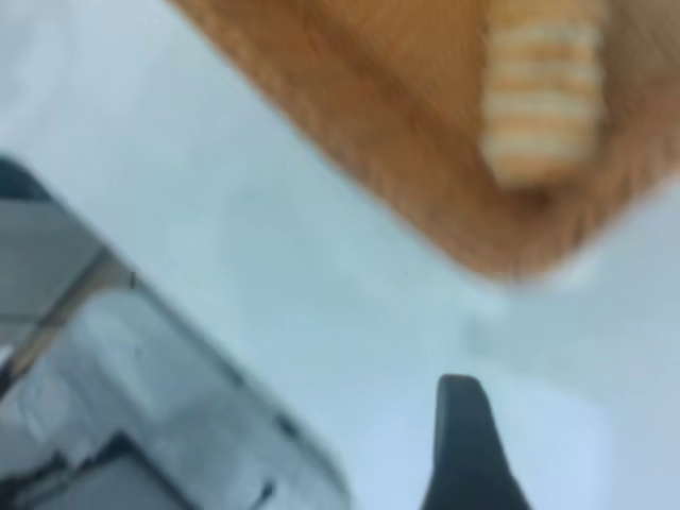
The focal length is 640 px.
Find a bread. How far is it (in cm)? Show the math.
Position in the image: (540, 97)
Endpoints: (483, 90), (602, 96)
Size in the image = √((602 − 483)² + (96 − 90)²) = 119 px
Actual size ≈ 5.7 cm
Distance = focal length × actual size / size in the image = 640 × 5.7 / 119 = 30.7 cm
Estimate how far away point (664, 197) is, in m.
0.363
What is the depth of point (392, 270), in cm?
40.8
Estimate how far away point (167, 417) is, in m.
0.759
